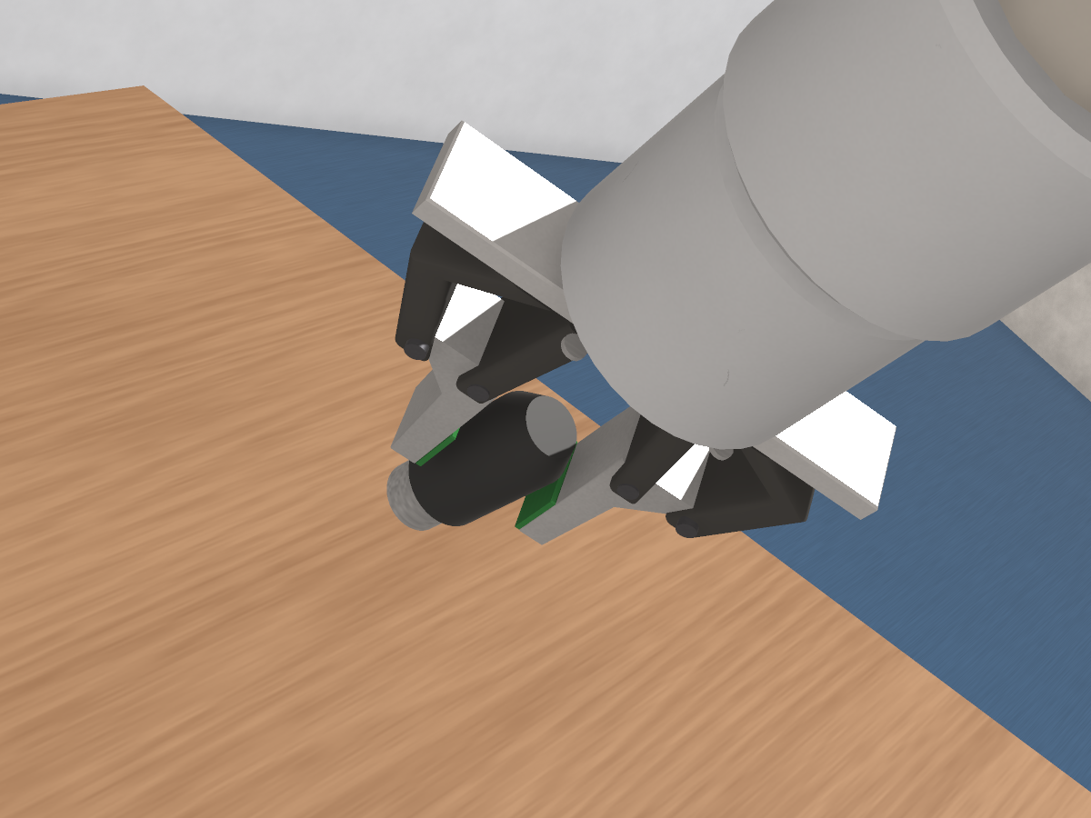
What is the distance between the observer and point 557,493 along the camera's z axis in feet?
1.403

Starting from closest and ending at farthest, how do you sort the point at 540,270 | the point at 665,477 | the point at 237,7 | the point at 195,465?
the point at 540,270 → the point at 665,477 → the point at 195,465 → the point at 237,7

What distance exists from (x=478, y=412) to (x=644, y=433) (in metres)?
0.033

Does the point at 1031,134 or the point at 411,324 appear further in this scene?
the point at 411,324

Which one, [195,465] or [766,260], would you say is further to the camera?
[195,465]

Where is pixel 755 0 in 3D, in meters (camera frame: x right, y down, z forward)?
(0.315, -0.615, 3.096)

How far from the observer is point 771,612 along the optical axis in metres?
0.668

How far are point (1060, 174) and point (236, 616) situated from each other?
0.315 meters

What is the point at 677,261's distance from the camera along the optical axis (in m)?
0.342

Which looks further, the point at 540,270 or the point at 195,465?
the point at 195,465

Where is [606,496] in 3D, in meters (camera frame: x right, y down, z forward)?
(0.013, 0.018, 0.419)

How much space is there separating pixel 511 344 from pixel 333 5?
7.735 feet

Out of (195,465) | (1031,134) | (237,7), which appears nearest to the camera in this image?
(1031,134)

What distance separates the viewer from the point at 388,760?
0.527 m

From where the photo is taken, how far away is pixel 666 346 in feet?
1.150

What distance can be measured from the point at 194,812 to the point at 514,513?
7.63 inches

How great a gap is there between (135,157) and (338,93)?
206.2 cm

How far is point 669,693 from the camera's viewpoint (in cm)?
60.5

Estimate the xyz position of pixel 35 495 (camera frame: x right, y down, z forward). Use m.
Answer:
(-0.138, 0.024, 0.557)

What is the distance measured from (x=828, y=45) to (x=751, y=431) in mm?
83

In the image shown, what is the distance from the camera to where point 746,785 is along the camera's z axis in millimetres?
583

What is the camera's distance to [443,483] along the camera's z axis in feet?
1.415

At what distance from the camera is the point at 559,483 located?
1.407 ft
